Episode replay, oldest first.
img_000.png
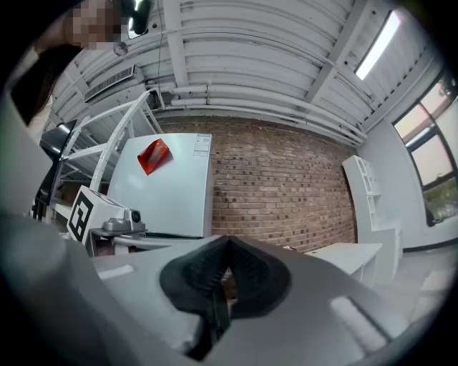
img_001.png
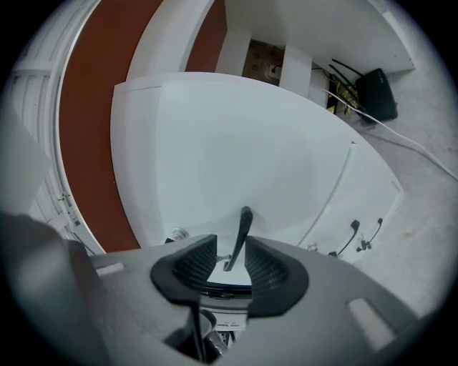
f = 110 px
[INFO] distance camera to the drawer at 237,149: 8.1 centimetres
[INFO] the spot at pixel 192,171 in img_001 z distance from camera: 9.0 centimetres
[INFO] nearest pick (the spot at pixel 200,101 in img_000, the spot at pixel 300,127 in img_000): The spot at pixel 200,101 in img_000
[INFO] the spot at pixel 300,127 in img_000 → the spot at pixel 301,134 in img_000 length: 19.5 centimetres
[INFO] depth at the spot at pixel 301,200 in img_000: 110.3 centimetres
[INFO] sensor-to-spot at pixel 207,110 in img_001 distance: 7.1 centimetres
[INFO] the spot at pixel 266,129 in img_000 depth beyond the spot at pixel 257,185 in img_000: 31.9 centimetres
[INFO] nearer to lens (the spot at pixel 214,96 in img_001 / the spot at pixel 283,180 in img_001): The spot at pixel 214,96 in img_001
